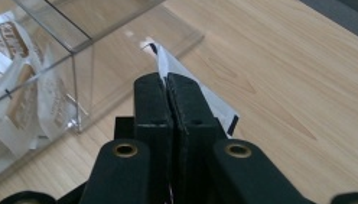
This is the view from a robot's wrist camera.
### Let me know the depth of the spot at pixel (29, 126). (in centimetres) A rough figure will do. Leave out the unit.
23

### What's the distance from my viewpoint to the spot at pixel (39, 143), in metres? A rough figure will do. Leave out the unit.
0.25

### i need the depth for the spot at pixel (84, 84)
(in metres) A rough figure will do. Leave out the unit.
0.22

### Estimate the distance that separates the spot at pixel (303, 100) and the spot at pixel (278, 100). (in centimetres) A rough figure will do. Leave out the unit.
3

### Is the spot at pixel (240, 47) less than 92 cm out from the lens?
Yes.

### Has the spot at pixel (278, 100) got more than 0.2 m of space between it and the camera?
Yes.

